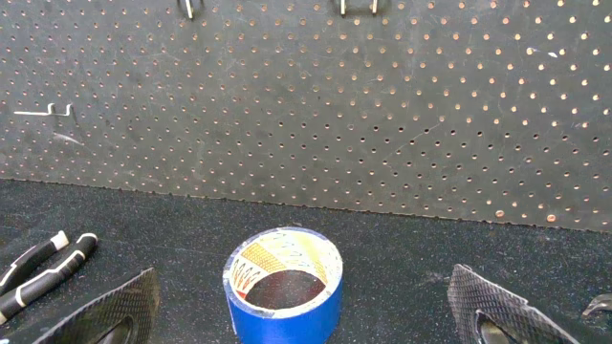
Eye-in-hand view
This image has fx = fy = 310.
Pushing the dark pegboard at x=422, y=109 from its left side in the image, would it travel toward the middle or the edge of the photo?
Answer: the edge
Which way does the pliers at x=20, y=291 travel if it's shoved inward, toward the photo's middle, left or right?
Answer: right
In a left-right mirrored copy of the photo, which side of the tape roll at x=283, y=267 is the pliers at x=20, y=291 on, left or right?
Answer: right
